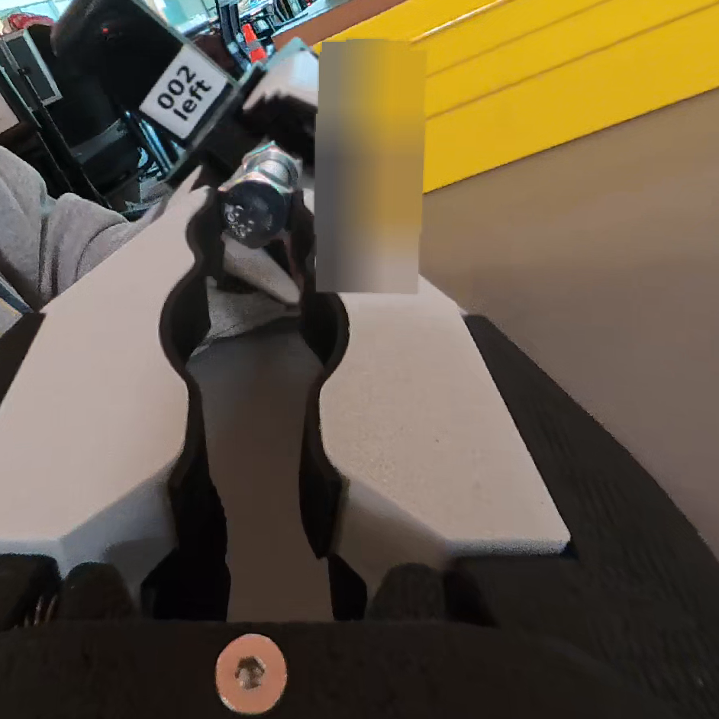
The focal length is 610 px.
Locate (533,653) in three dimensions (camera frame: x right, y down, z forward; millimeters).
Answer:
(13, 23, 60)

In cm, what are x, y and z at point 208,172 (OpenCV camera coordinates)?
(-6.6, -8.1, 24.4)

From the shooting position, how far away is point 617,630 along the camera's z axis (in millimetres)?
67

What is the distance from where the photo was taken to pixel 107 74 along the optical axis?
0.833 feet

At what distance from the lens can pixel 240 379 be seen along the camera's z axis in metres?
0.324

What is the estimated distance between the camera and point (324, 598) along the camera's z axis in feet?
0.676

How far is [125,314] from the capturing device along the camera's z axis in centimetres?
9.0

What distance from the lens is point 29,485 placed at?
2.67 inches

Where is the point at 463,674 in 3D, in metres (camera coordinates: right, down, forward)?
(0.007, 0.024, 0.058)

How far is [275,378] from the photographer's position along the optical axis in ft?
1.031

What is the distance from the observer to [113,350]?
0.084 m

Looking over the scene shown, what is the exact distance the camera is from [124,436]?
0.075 m
